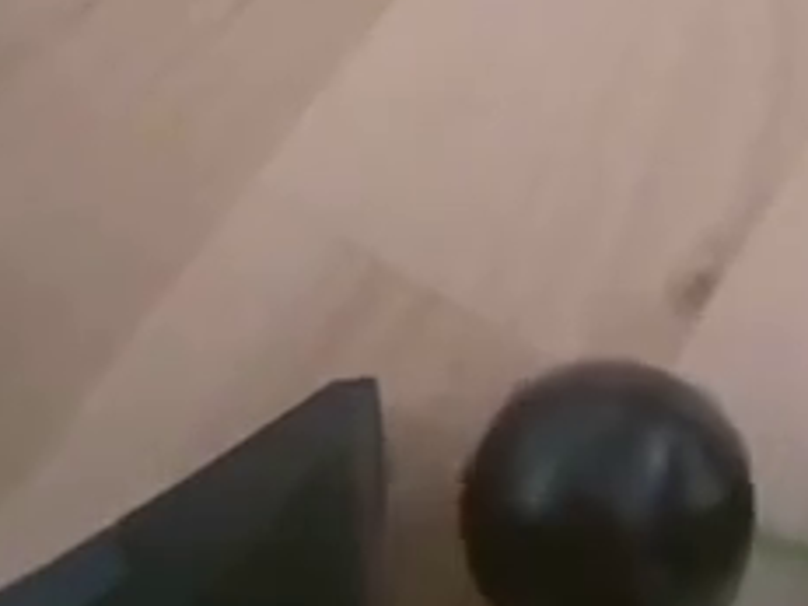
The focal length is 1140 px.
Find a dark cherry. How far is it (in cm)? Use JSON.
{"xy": [610, 481], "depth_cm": 9.5}
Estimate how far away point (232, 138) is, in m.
0.117
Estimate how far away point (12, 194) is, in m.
0.114
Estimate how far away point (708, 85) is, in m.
0.122
